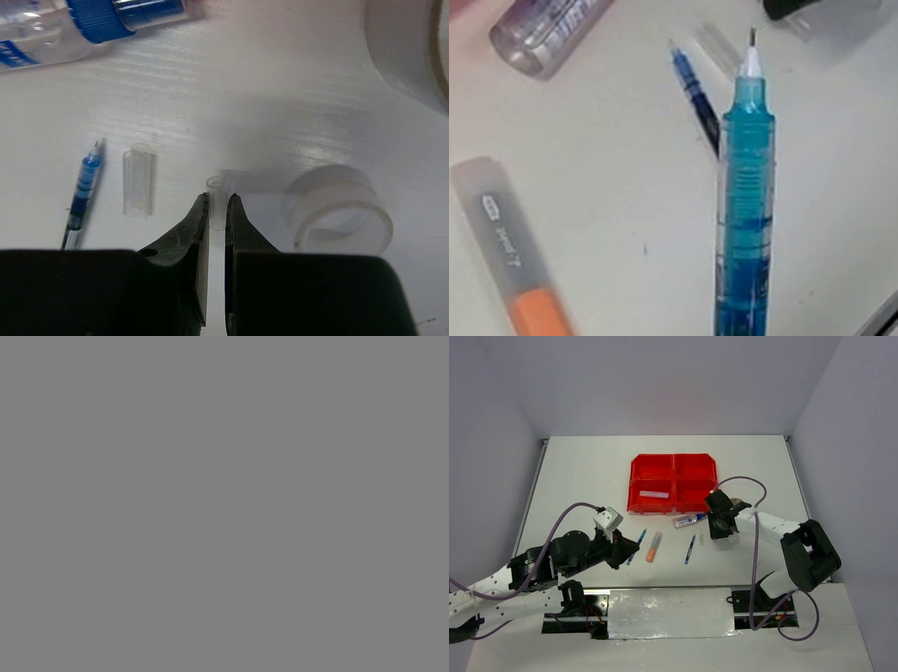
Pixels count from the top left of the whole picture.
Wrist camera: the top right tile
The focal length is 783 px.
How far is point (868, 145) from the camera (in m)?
0.469
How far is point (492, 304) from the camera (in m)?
0.374
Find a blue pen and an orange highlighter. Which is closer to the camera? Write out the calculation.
Blue pen: at (743, 255), depth ~ 13.6 cm
Orange highlighter: at (519, 299), depth ~ 36.4 cm
Comparison: 13.6 < 36.4
Answer: blue pen
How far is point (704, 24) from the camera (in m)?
0.456
